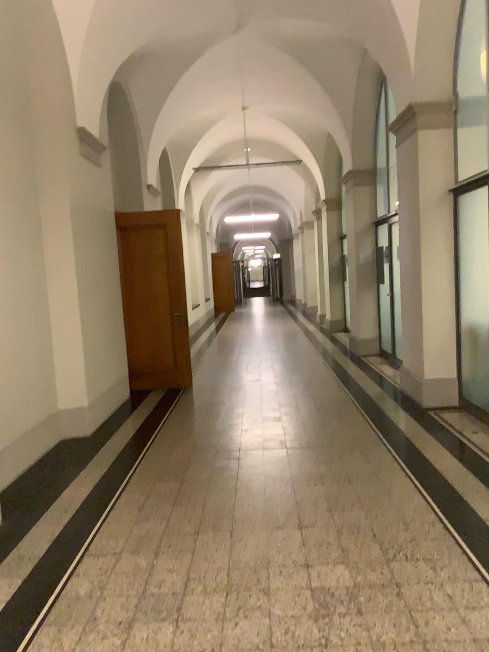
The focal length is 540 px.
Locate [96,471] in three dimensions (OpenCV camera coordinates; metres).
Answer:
(-1.16, 1.14, 4.22)

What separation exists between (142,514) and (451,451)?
2.37 metres

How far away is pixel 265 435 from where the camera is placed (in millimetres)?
4855

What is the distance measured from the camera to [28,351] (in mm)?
4586

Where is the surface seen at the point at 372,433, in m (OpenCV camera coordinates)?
(1.12, 0.97, 4.81)

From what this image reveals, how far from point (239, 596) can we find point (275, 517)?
0.83 metres

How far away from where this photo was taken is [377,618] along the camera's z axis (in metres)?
2.31

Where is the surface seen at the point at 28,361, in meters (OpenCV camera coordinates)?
(-1.83, 0.32, 4.57)

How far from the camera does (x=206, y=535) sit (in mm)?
3127

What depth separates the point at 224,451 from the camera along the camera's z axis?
453 centimetres

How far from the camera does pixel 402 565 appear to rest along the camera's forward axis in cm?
271

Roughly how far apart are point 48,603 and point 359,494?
1968 millimetres

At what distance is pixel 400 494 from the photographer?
354 cm

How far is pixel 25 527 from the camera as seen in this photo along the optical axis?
11.0 ft

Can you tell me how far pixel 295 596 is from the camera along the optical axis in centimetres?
249

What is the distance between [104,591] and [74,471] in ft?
5.73
